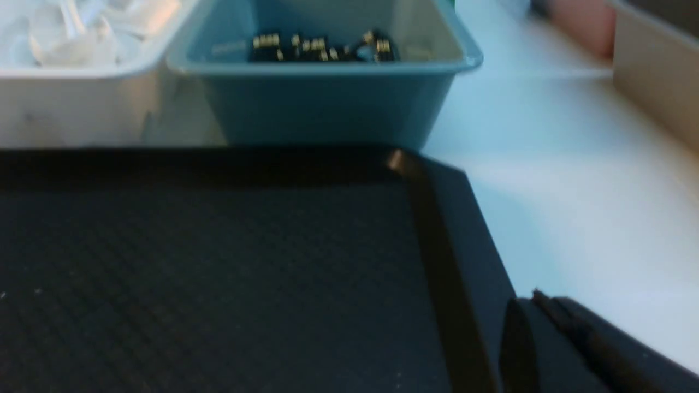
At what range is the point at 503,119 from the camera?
470 mm

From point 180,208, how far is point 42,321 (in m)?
0.111

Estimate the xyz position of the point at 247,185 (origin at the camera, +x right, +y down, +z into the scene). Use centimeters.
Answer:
(-8.5, -1.5, 37.8)

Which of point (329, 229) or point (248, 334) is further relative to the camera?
point (329, 229)

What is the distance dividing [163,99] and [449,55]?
244 mm

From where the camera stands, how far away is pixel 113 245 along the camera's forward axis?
325 millimetres

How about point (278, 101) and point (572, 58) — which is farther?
point (572, 58)

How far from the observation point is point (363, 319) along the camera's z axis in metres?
0.280

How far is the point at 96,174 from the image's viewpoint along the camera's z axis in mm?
387

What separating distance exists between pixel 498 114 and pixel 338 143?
0.171 meters

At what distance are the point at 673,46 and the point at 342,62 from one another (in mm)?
309

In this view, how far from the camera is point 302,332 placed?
274 millimetres

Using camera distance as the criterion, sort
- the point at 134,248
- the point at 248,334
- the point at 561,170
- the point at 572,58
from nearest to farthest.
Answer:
1. the point at 248,334
2. the point at 134,248
3. the point at 561,170
4. the point at 572,58

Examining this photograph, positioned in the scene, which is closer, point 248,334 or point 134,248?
point 248,334

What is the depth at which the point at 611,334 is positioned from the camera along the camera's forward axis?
3.74 inches

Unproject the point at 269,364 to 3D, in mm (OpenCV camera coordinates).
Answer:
(-47, 83, 258)

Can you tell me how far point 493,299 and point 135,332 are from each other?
19.4 cm

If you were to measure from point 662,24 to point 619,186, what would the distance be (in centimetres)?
13.5

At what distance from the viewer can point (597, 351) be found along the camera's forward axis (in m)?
0.090

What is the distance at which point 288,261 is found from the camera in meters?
0.316

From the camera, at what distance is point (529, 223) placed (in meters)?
0.354

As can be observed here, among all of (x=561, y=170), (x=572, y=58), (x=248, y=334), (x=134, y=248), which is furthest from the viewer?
(x=572, y=58)

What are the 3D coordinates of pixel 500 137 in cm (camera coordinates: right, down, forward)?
(12.6, -6.1, 44.4)
